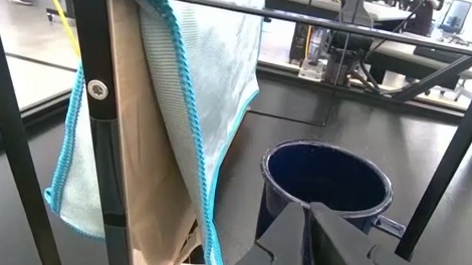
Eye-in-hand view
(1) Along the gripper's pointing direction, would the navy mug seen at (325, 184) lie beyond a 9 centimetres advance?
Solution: Yep.
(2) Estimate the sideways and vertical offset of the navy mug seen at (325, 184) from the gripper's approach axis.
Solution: Go 3.3 centimetres to the right and 6.4 centimetres down.
